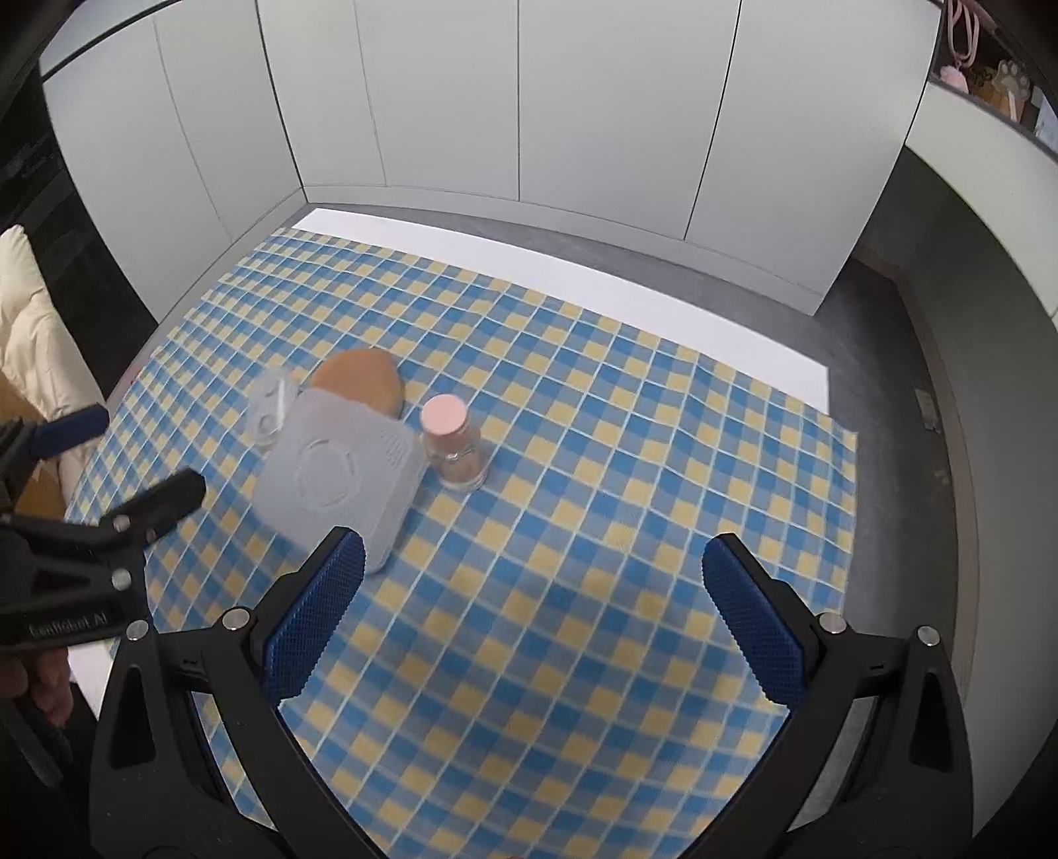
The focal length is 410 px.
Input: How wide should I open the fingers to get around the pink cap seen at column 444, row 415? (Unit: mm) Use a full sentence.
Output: Measured across, the pink cap seen at column 444, row 415 comes to 21 mm.
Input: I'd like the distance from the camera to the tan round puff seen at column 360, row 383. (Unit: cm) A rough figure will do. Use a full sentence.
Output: The tan round puff seen at column 360, row 383 lies at roughly 23 cm from the camera.
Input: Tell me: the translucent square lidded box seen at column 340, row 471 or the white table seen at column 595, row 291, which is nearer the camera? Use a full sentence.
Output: The nearer to the camera, of the translucent square lidded box seen at column 340, row 471 and the white table seen at column 595, row 291, is the translucent square lidded box.
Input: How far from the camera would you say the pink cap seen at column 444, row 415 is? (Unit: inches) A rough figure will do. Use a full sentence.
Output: The pink cap seen at column 444, row 415 is at a depth of 7 in.
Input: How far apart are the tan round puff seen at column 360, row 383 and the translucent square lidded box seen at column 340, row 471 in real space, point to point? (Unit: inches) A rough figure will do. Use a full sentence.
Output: distance from the tan round puff seen at column 360, row 383 to the translucent square lidded box seen at column 340, row 471 is roughly 3 in
